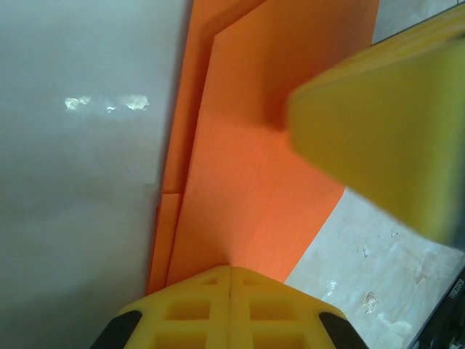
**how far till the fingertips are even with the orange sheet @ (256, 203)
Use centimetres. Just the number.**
1.2

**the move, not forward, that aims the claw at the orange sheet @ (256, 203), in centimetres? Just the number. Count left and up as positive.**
[-0.8, 2.3]

